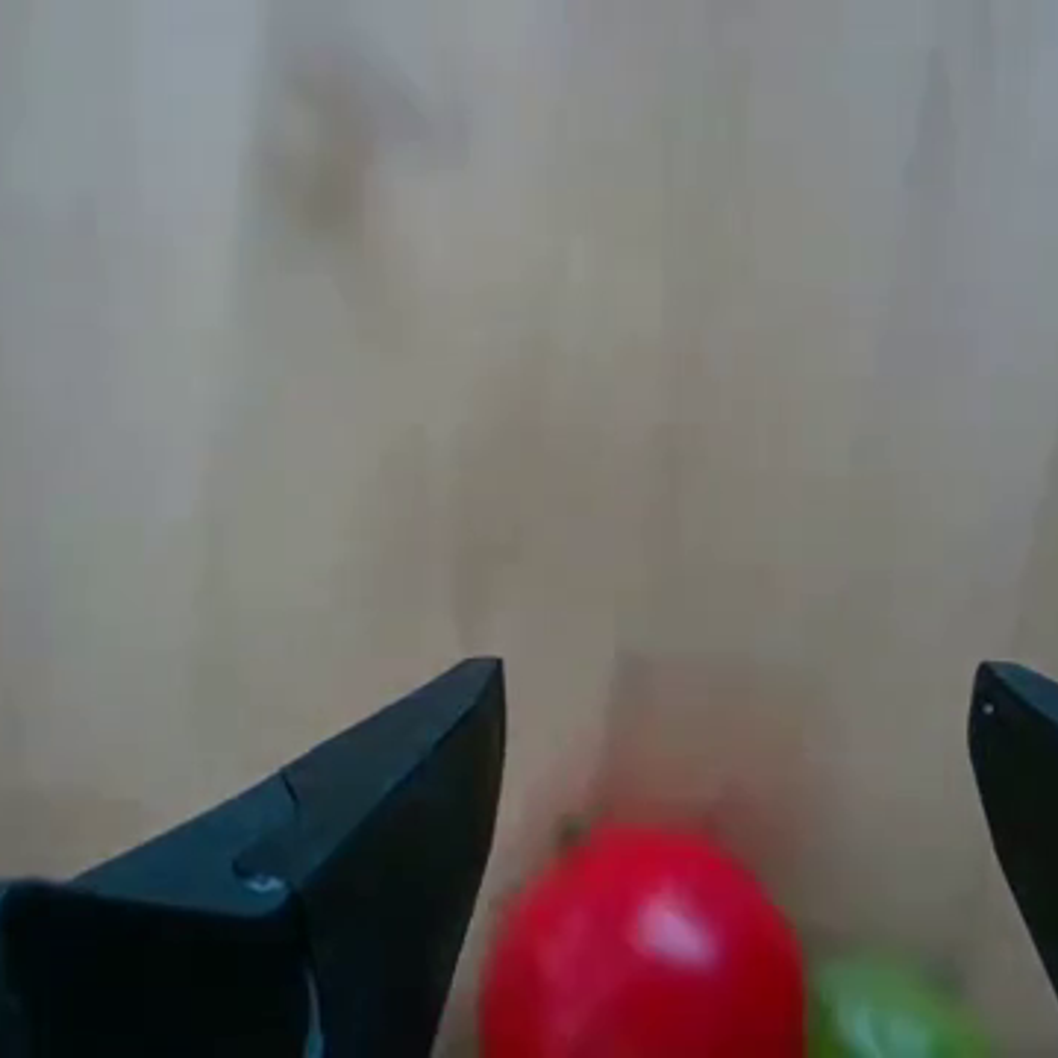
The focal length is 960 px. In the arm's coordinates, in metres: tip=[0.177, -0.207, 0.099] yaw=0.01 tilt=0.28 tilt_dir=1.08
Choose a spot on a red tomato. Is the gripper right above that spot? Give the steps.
Red tomato: pixel (645, 941)
Spot straight below the gripper: (599, 569)
Offset right in the picture: about 0.003 m
Offset up in the picture: about -0.066 m
Picture right, in the arm's axes = (cos(yaw), sin(yaw)) = (cos(0.01), sin(0.01)) = (1.000, 0.010)
Picture up, in the arm's axes = (-sin(yaw), cos(yaw)) = (-0.010, 1.000)
Move = offset right * picture right + offset up * picture up = 0.003 * (1.000, 0.010) + (-0.066) * (-0.010, 1.000) = (0.004, -0.066) m
New position = tip + move = (0.177, -0.207) + (0.004, -0.066) = (0.181, -0.273) m
Length of the move = sqrt(0.004^2 + (-0.066)^2) = 0.066 m
Lined up (within 0.02 m)? 0.066 >= 0.02, so no
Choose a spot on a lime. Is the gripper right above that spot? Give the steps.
Lime: pixel (894, 1012)
Spot straight below the gripper: (599, 569)
Offset right in the picture: about 0.067 m
Offset up in the picture: about -0.104 m
Picture right, in the arm's axes = (cos(yaw), sin(yaw)) = (cos(0.01), sin(0.01)) = (1.000, 0.010)
Picture up, in the arm's axes = (-sin(yaw), cos(yaw)) = (-0.010, 1.000)
Move = offset right * picture right + offset up * picture up = 0.067 * (1.000, 0.010) + (-0.104) * (-0.010, 1.000) = (0.068, -0.103) m
New position = tip + move = (0.177, -0.207) + (0.068, -0.103) = (0.245, -0.310) m
Length of the move = sqrt(0.068^2 + (-0.103)^2) = 0.123 m
Lined up (within 0.02 m)? 0.123 >= 0.02, so no
